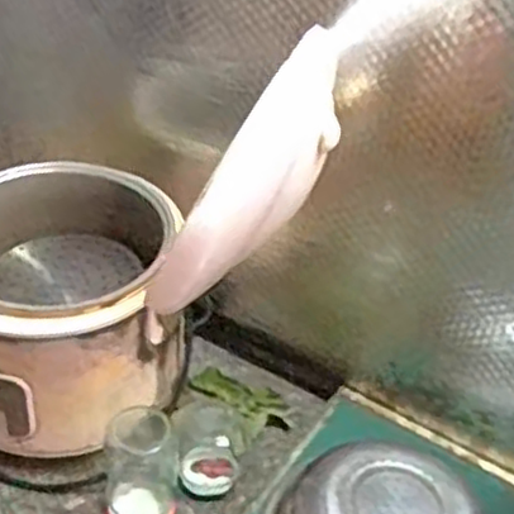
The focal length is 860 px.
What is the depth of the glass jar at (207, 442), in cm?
84.1
